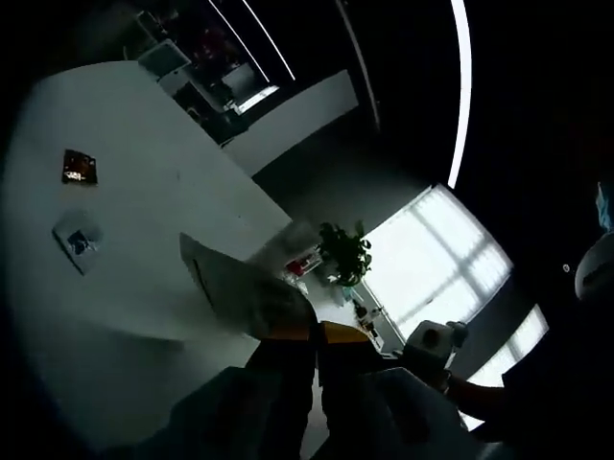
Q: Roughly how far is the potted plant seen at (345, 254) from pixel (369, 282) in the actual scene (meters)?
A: 1.56
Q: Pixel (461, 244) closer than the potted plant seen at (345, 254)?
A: No.
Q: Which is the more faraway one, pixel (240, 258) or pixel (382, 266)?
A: pixel (382, 266)
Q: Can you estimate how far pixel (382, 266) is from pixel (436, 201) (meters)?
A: 1.23
